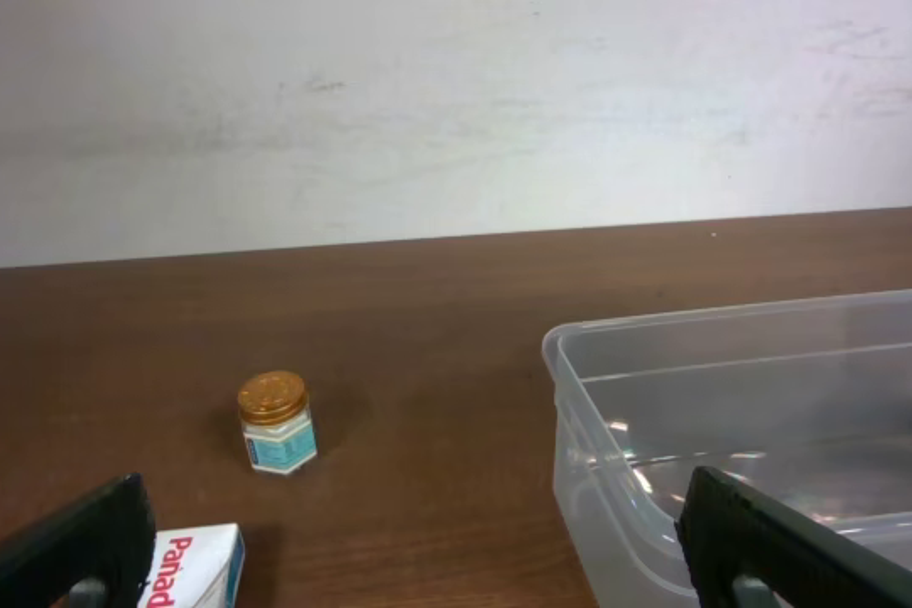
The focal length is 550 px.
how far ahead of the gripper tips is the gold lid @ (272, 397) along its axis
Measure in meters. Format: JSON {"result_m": 0.183}
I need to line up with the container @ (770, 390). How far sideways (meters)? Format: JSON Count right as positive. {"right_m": 0.196}
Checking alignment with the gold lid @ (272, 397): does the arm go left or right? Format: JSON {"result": "left"}
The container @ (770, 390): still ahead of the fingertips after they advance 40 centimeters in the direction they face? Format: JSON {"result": false}
